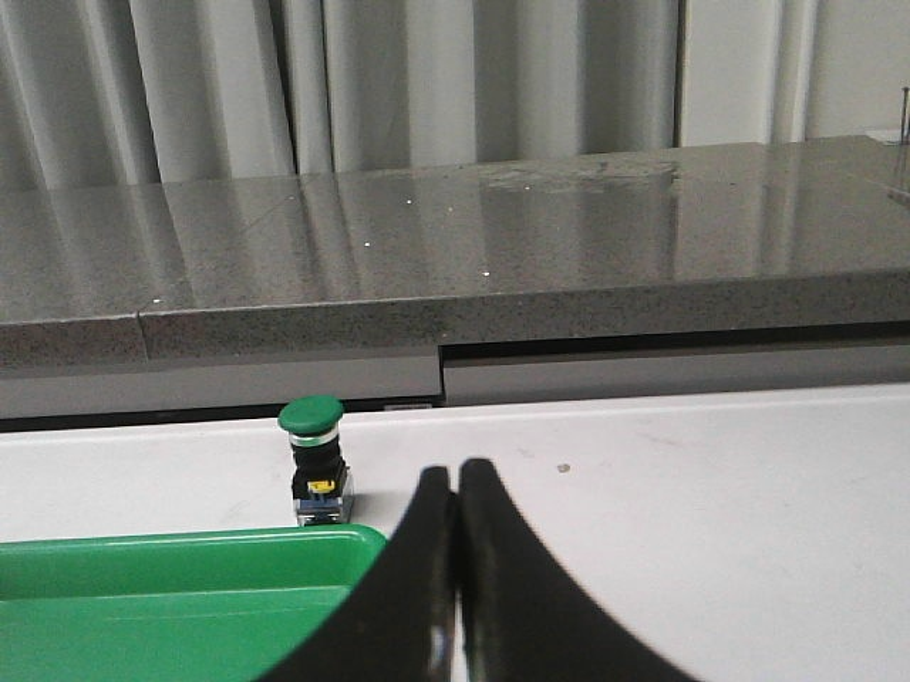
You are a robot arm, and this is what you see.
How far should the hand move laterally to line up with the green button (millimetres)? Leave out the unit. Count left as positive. +87
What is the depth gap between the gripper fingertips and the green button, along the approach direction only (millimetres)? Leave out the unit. 268
